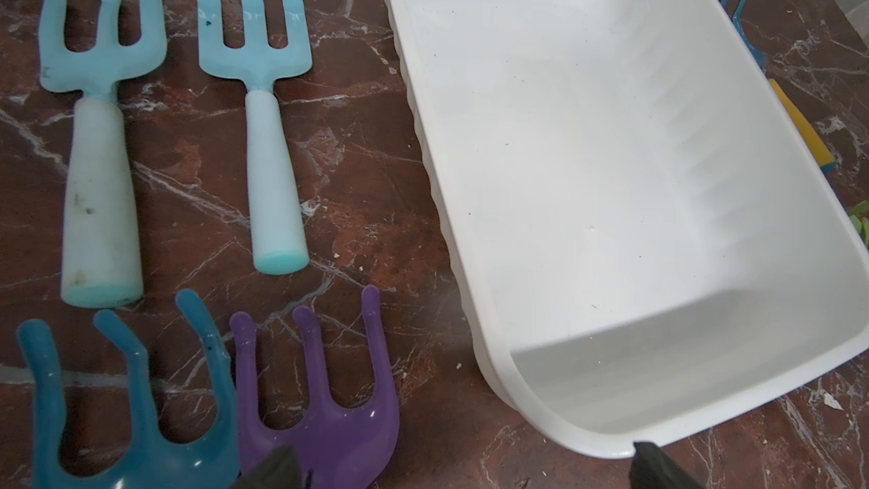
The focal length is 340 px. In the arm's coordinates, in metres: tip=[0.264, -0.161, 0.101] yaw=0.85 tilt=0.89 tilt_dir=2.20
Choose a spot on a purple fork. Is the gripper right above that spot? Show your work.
Purple fork: at (341, 440)
Spot straight below the gripper: (419, 442)
Gap right in the image ≈ -0.039 m
Gap up in the image ≈ 0.002 m
Image right, in the arm's axes = (cos(yaw), sin(yaw)) = (cos(0.85), sin(0.85)) = (0.660, 0.751)
Image up, in the arm's axes = (-sin(yaw), cos(yaw)) = (-0.751, 0.660)
Move = gap right × image right + gap up × image up = -0.039 × (0.660, 0.751) + 0.002 × (-0.751, 0.660) = (-0.027, -0.028) m
Goal = tip + move = (0.264, -0.161) + (-0.027, -0.028) = (0.237, -0.189) m
Distance to move = √((-0.027)² + (-0.028)²) = 0.039 m
Lined up (within 0.02 m)? 0.039 ≥ 0.02, so no
